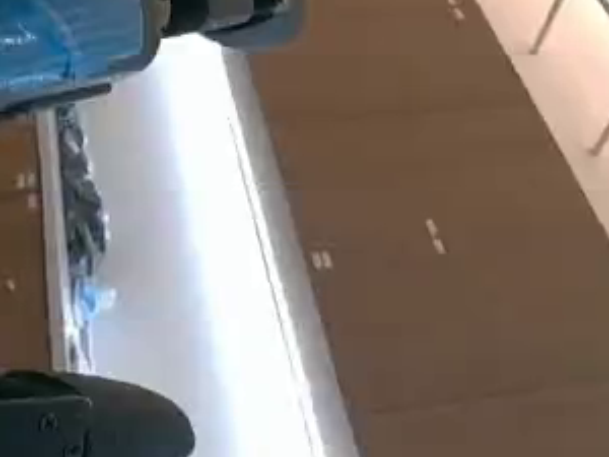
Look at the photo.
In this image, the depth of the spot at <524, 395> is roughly 1.9 m.
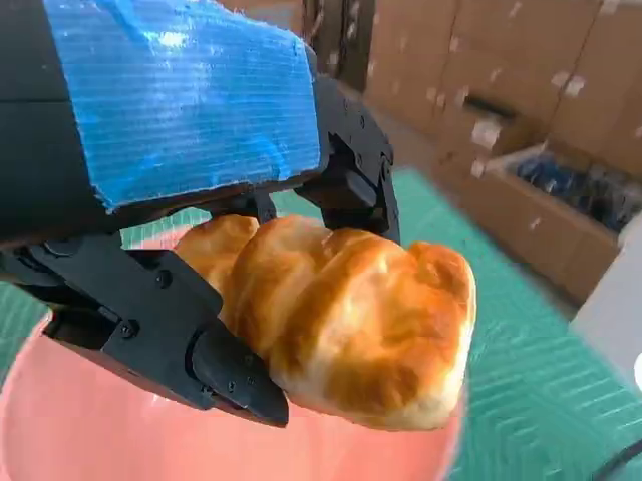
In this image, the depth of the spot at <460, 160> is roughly 1.7 m.
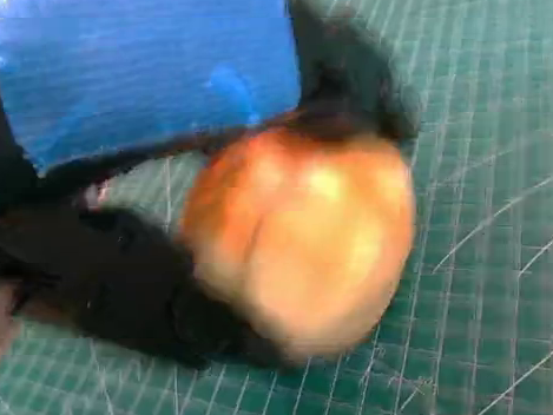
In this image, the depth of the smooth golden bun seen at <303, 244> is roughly 0.1 m.
